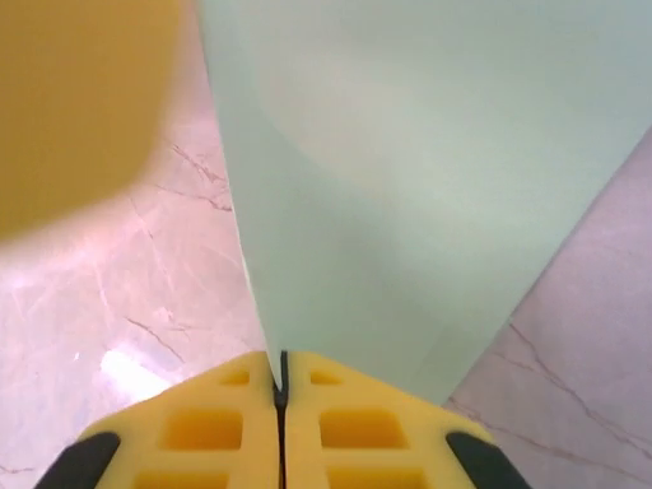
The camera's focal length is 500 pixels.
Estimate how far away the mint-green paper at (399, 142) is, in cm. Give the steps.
Actual span ≈ 8.5 cm
Edges: (223, 142), (637, 142)
Span in the image = 637 − 223 = 414 px
Distance from the camera = focal length × actual span ÷ span in the image = 500 × 8.5 ÷ 414 = 10.3 cm
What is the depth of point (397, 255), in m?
0.103
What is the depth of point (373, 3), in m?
0.115
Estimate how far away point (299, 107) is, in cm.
11.7
